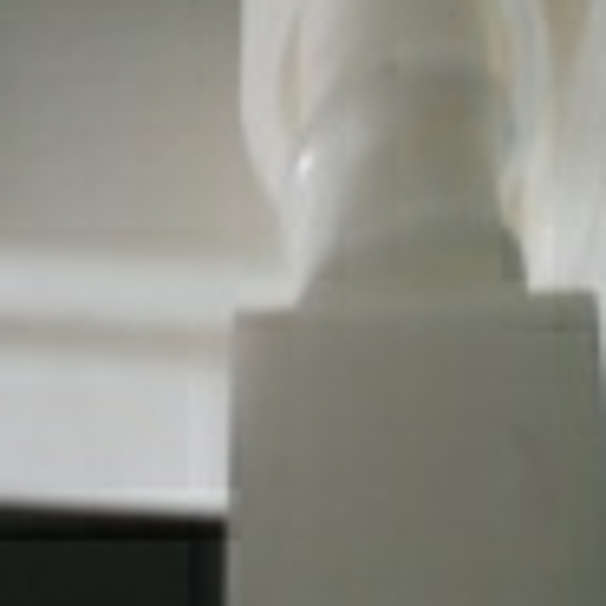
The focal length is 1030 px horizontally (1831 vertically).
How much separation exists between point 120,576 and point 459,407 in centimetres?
15.4

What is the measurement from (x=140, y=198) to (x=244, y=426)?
0.169 feet

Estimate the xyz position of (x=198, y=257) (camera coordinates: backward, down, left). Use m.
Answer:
(-0.122, -0.003, 0.012)

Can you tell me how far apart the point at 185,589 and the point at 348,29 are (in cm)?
14.5

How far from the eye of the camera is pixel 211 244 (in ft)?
0.404

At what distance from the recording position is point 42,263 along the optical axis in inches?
4.77

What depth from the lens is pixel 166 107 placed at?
0.422ft

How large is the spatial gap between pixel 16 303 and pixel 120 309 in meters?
0.012

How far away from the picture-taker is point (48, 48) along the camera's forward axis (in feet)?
0.427

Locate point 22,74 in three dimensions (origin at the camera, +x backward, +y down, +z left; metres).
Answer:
(-0.129, -0.016, 0.035)

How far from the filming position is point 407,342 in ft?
0.251

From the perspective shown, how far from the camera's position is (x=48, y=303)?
0.123 metres

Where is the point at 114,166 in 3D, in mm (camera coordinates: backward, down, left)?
(-125, -9, 23)

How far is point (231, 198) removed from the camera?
125 millimetres

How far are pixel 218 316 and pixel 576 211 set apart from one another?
0.143 feet

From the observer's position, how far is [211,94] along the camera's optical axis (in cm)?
13.0

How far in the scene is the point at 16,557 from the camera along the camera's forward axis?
213mm
